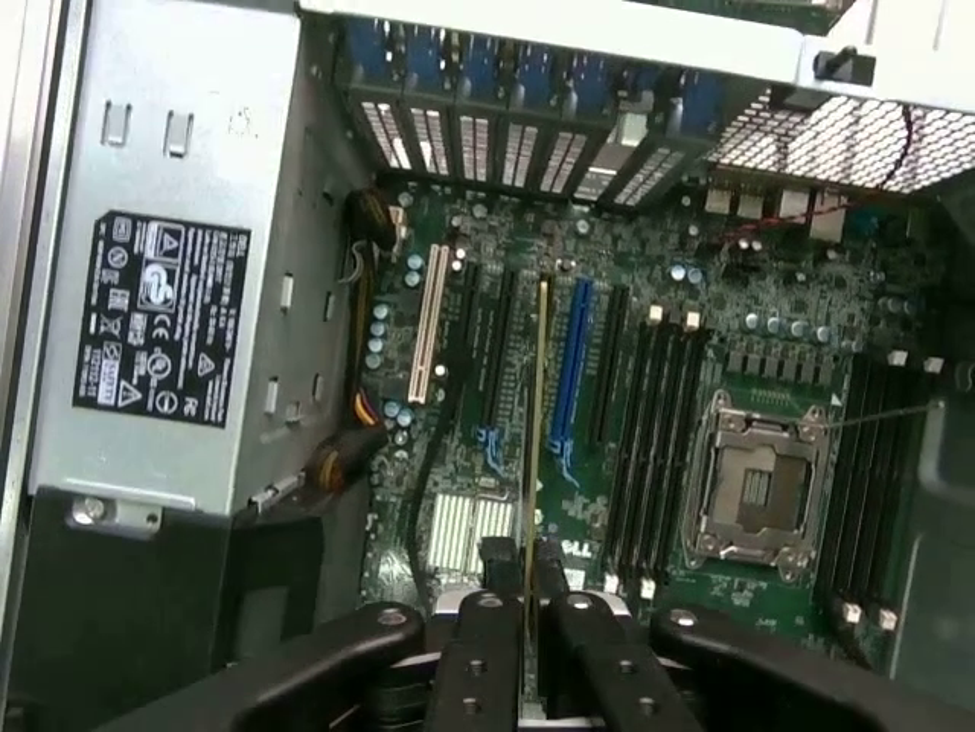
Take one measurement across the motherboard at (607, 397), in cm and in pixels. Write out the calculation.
Physical size ≈ 31.8 cm
Opposite edges: (365, 366), (916, 437)
Size in pixels = √((916 - 365)² + (437 - 366)²) = 556 px
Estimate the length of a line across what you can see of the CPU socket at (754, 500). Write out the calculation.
Physical size ≈ 8.5 cm
Opposite edges: (745, 562), (767, 414)
Size in pixels = √((767 - 745)² + (562 - 414)²) = 150 px
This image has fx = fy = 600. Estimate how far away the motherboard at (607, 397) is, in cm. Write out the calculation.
Depth = focal length · physical size / size in pixels = 600 · 31.8 / 556 = 34.3 cm
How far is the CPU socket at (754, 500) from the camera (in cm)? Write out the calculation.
Depth = focal length · physical size / size in pixels = 600 · 8.5 / 150 = 34.0 cm
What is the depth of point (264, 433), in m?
0.22
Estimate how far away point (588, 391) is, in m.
0.34
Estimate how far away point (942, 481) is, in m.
0.33
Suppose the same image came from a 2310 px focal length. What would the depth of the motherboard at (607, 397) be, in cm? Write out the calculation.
Depth = focal length · physical size / size in pixels = 2310 · 31.8 / 556 = 132.1 cm
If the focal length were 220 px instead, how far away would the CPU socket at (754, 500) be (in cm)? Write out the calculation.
Depth = focal length · physical size / size in pixels = 220 · 8.5 / 150 = 12.5 cm
